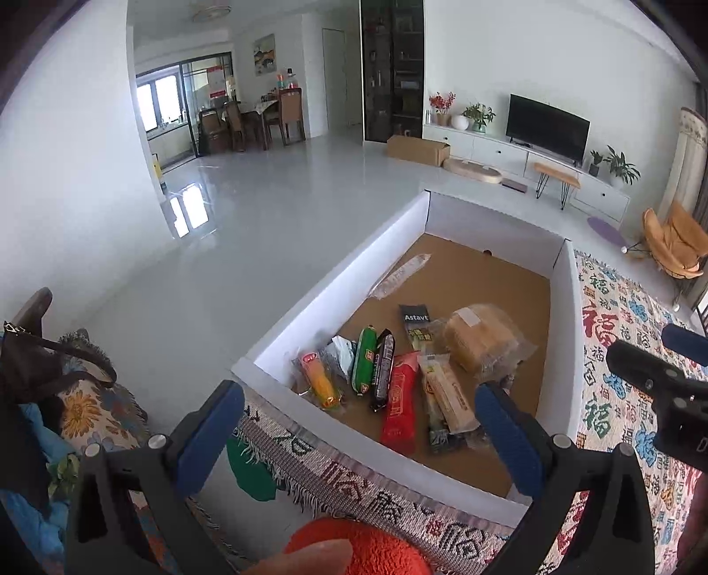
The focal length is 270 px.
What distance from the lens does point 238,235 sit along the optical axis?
1.671 m

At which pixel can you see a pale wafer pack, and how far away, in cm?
(447, 394), 28.4 cm

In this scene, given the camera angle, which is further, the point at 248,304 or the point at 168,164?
the point at 168,164

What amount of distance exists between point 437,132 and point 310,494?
3.200 meters

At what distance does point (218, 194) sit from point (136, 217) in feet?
3.861

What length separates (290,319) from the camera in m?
0.283

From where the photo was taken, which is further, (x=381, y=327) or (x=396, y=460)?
(x=381, y=327)

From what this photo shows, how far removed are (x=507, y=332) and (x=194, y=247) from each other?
1890 mm

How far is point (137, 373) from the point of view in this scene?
0.939 m

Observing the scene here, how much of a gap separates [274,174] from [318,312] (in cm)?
268.6

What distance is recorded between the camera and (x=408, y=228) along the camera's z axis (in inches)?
18.96

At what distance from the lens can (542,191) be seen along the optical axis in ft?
6.856

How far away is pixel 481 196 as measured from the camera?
196.3 centimetres

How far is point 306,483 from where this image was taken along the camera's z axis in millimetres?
246

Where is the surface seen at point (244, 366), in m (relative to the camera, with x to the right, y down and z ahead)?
(-0.109, 0.060, 0.240)

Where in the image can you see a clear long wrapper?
(401, 274)

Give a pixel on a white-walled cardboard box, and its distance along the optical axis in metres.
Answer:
(336,274), 0.331 metres

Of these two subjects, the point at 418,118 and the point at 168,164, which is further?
the point at 168,164

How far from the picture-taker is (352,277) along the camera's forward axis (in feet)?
1.185

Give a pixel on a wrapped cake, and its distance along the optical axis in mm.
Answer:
(480,341), 306 mm

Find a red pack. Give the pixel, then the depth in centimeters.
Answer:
(401, 409), 27.2 centimeters

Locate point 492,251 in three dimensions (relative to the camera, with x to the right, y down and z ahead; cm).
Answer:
(27.4, -10.7, 50.0)

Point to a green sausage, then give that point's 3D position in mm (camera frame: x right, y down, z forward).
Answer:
(365, 361), at (9, 70, 329)
